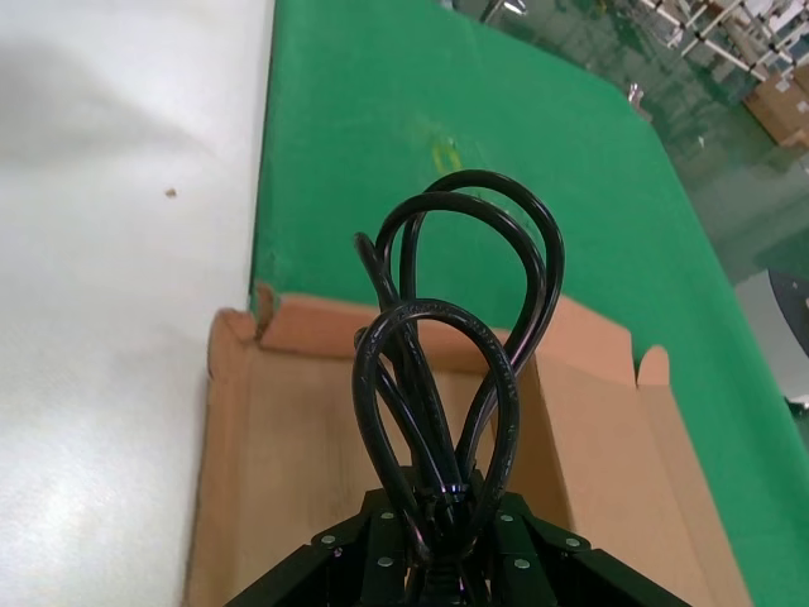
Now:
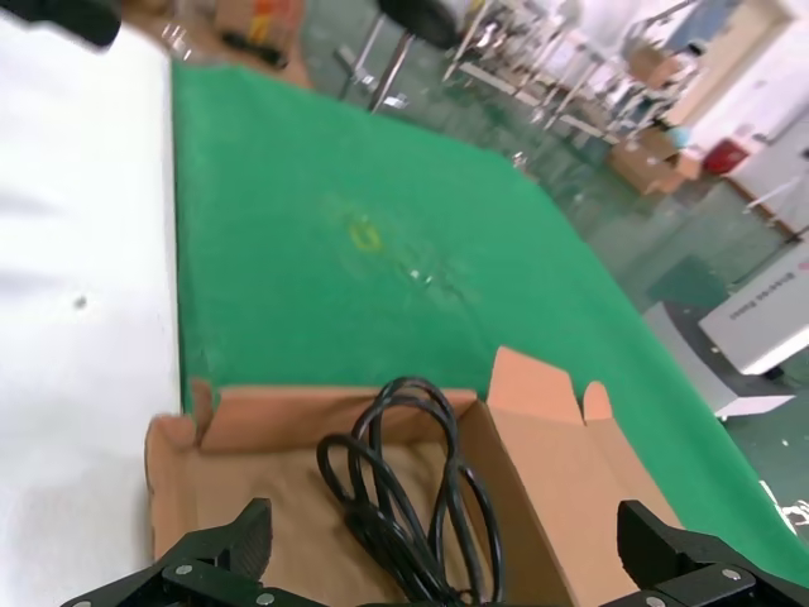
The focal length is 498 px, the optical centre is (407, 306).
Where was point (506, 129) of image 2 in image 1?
[635, 50]
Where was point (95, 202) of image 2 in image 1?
[192, 95]
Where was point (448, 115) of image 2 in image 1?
[571, 28]
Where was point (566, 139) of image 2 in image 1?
[705, 69]
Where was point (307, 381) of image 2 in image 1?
[365, 297]
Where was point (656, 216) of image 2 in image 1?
[791, 172]
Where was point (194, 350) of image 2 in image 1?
[264, 252]
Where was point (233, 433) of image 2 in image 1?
[288, 335]
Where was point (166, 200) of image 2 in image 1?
[257, 99]
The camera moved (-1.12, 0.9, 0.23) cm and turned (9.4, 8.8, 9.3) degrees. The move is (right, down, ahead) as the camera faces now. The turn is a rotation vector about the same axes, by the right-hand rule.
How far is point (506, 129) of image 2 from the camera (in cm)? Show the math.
Match in image 1: (635, 50)
Lens distortion: small
Corrected for the turn = (635, 50) rotated by (-9.4, -8.8, -9.3) degrees = (504, 132)
Disparity in y = 132 − 129 = 3 px, too small to triangulate
Depth ≈ 387.2 cm
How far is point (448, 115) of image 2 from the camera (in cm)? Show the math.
Match in image 1: (571, 28)
Lens distortion: small
Corrected for the turn = (571, 28) rotated by (-9.4, -8.8, -9.3) degrees = (446, 119)
Disparity in y = 119 − 115 = 4 px, too small to triangulate
Depth ≈ 347.8 cm
